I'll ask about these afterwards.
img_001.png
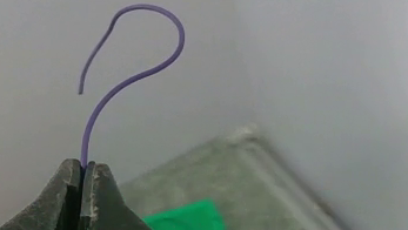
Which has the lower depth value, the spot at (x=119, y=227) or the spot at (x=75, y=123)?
spot at (x=119, y=227)

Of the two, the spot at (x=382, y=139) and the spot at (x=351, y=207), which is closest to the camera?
spot at (x=382, y=139)

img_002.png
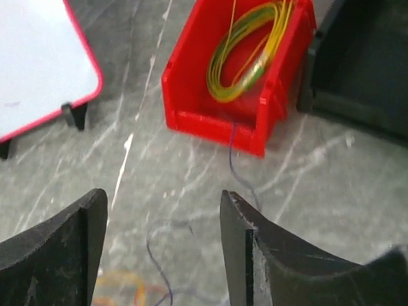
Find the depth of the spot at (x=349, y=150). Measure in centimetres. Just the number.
38.0

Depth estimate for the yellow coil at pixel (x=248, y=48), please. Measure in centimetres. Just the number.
45.1

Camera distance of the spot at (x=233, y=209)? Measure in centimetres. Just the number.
11.8

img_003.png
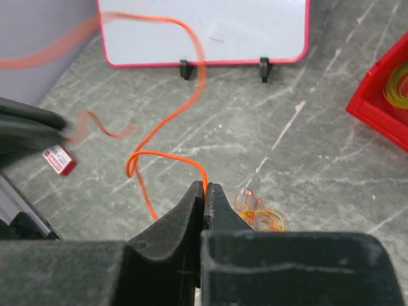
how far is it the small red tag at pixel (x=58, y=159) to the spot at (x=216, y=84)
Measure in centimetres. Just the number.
33.6

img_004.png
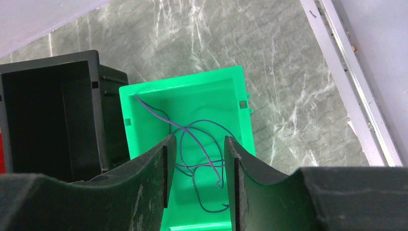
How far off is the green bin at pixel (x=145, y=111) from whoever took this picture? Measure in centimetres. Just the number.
22.6

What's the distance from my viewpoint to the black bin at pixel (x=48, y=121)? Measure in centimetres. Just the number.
26.6

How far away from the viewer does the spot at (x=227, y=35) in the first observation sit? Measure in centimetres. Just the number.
79.2

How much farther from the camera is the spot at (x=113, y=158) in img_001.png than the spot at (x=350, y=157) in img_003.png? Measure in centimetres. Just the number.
37.7

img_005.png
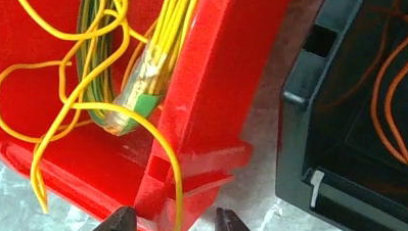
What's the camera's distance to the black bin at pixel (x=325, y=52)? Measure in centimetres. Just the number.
12.0

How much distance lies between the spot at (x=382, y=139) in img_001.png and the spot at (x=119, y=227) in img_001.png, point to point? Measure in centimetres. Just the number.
54.7

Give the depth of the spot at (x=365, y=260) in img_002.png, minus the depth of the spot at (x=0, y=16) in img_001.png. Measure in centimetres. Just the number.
-25.5

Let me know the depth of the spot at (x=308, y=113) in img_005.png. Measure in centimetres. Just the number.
12.0

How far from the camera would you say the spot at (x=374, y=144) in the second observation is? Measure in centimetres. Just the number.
37.4

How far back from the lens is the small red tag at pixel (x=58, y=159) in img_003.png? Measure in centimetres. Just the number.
60.0

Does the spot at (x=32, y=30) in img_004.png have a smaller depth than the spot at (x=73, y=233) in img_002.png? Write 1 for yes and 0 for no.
0

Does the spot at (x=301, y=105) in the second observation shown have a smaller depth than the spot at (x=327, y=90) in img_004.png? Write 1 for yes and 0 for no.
0

